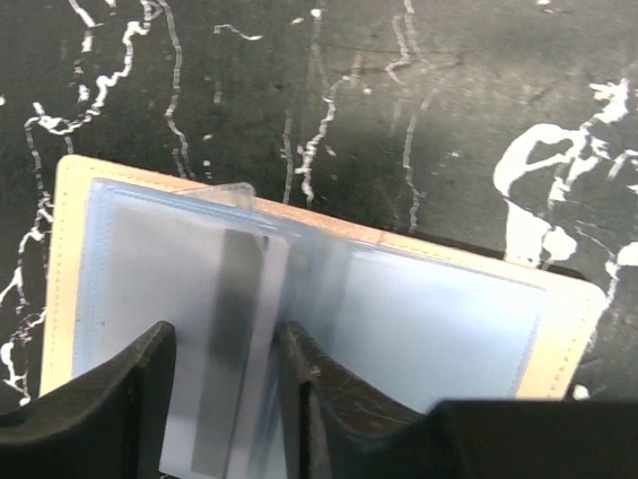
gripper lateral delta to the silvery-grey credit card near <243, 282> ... 0.6 cm right
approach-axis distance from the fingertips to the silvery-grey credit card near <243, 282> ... 1.2 cm
